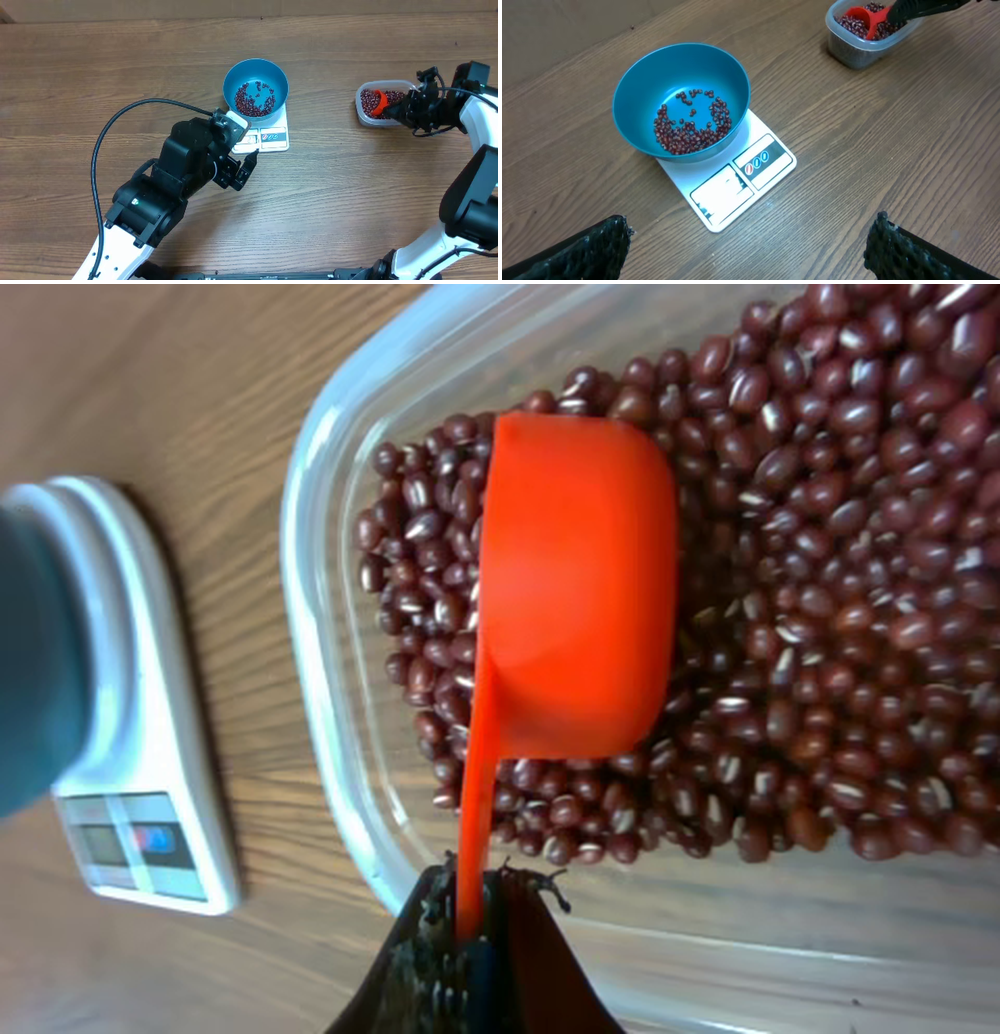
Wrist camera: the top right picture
The actual distance between the white scale at 734,187 and the blue bowl at 636,92 is close to 0.182m.
The photo places the white scale at 734,187 at a depth of 0.338m.
Along the camera's viewing axis, the blue bowl at 636,92 is 0.335m out.
Between point 574,147 and point 554,55, the greater distance from the camera belongs to point 554,55.
